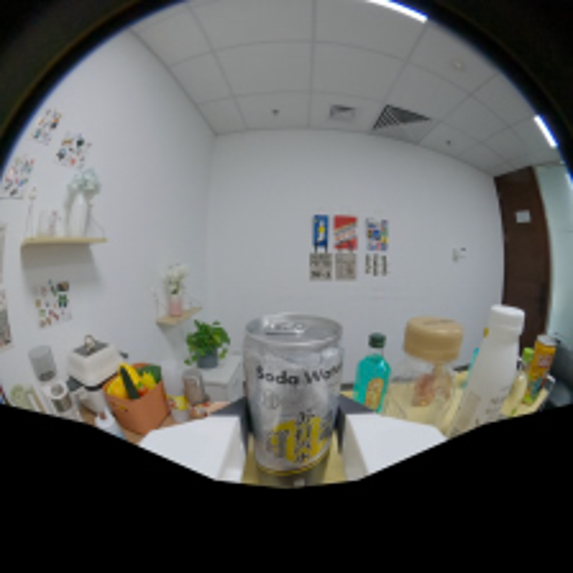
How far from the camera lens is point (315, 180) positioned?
5.941 ft

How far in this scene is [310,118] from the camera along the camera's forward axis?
158.4cm

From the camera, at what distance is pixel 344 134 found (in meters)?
1.74

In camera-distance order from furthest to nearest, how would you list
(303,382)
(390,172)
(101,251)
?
(390,172), (101,251), (303,382)

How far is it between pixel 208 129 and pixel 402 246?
2.12m

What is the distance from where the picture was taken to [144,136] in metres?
0.80

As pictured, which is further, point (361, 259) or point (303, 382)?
point (361, 259)

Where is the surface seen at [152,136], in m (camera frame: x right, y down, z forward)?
(-0.768, -0.866, 0.864)

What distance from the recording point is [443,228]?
1797mm

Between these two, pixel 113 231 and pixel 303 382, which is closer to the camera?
pixel 303 382

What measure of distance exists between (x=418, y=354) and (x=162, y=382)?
689 millimetres

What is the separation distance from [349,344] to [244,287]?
108.1 centimetres

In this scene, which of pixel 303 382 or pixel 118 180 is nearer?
pixel 303 382

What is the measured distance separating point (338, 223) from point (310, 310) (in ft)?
2.62

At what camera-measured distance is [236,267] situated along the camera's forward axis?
1.93m

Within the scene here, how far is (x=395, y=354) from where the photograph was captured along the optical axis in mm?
1958

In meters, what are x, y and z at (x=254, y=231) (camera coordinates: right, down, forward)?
(-0.278, -0.491, 1.885)

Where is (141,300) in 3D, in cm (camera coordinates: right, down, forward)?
(-77.5, 6.7, 101.8)

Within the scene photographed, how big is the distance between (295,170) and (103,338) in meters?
1.90

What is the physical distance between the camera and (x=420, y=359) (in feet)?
0.34

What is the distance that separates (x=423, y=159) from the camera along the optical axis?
1.72 metres

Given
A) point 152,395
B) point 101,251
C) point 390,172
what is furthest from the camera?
point 390,172

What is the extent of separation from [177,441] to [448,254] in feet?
8.14
